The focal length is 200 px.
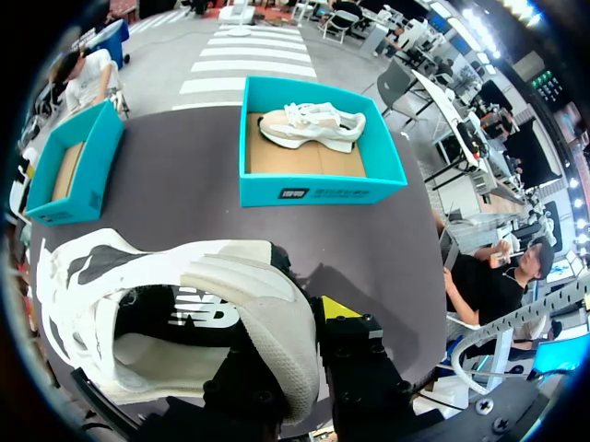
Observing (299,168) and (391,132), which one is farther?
(391,132)

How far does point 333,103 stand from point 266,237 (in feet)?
1.393

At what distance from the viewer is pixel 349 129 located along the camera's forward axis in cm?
52.1

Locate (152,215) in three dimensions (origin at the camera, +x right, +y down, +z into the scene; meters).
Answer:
(-0.354, -0.024, 0.338)

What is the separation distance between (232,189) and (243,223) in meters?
0.086

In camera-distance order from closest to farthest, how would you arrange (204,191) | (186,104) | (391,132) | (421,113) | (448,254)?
(204,191) → (391,132) → (448,254) → (186,104) → (421,113)

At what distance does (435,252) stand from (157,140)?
0.967 m

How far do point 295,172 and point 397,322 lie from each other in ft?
1.676

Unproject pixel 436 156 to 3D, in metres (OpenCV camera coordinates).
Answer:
(1.835, -1.008, 2.204)

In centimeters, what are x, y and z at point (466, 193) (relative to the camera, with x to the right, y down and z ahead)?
(174.3, -35.9, 158.5)

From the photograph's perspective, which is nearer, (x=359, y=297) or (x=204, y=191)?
(x=204, y=191)

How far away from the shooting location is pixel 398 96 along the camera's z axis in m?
1.187

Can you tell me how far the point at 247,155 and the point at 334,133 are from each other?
0.225 metres

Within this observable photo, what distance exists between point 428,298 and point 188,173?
80.2 centimetres

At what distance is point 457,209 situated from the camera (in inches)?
68.75

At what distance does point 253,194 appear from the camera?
0.361 m

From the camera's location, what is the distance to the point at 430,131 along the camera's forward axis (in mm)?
2363

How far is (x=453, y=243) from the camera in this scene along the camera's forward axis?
3.025ft

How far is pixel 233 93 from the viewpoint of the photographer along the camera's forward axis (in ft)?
4.490

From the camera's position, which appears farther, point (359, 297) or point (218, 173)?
point (359, 297)

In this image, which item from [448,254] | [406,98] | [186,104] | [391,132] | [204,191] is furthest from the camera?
[406,98]

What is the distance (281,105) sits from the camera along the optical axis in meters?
0.472

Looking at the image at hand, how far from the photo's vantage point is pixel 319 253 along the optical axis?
1.475 feet
